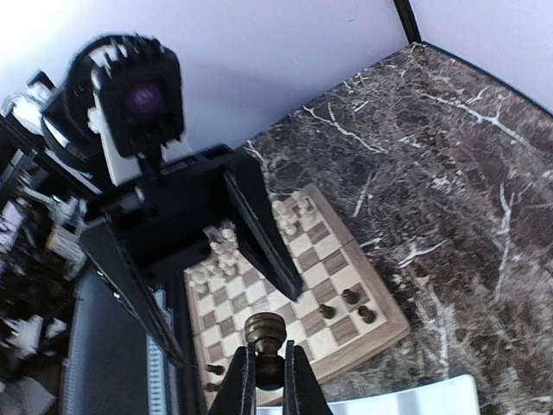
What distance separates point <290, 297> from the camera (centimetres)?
14.8
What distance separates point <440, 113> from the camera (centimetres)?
45.0
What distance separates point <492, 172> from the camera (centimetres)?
33.9
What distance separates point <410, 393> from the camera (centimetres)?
25.3
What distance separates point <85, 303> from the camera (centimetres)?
74.8
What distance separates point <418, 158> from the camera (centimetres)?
42.9
